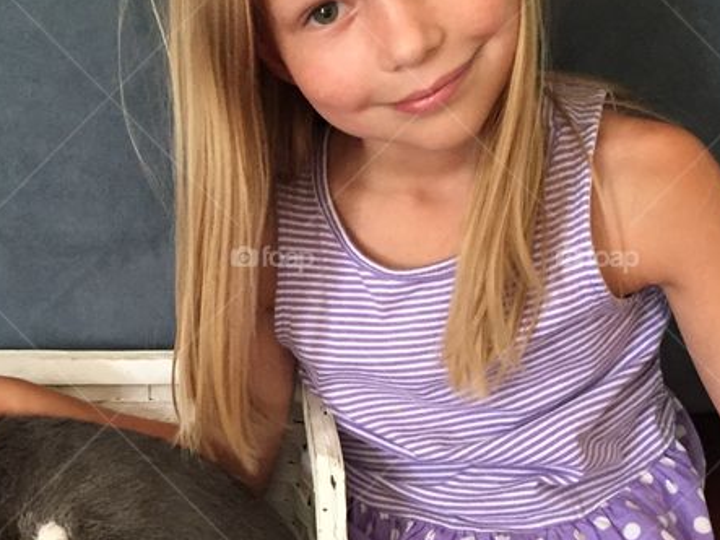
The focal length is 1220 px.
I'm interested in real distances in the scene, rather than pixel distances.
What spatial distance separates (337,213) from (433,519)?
28 centimetres

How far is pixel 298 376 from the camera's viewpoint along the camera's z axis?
1119 mm

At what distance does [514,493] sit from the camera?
1.04 m

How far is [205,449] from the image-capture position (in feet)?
3.46

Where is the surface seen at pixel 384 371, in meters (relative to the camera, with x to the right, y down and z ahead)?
(0.02, 0.09, 1.03)

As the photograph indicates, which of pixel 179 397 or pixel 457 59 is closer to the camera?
pixel 457 59

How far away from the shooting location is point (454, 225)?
102 cm

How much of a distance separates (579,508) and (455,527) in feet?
0.34

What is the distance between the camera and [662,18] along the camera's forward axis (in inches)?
44.9

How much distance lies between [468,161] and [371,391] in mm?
209

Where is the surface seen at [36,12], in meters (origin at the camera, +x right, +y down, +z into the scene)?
(-0.28, -0.22, 1.05)

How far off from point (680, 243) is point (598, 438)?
0.62ft

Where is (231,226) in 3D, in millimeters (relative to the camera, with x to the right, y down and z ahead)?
(-103, -34, 972)

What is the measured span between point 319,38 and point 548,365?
332 mm

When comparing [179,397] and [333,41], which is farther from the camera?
[179,397]

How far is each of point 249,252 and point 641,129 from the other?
32 centimetres

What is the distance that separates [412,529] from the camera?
105 cm

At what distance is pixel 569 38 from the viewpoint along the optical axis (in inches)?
44.5

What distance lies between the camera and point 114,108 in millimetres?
1099

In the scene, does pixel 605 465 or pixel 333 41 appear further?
pixel 605 465

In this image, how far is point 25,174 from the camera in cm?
111
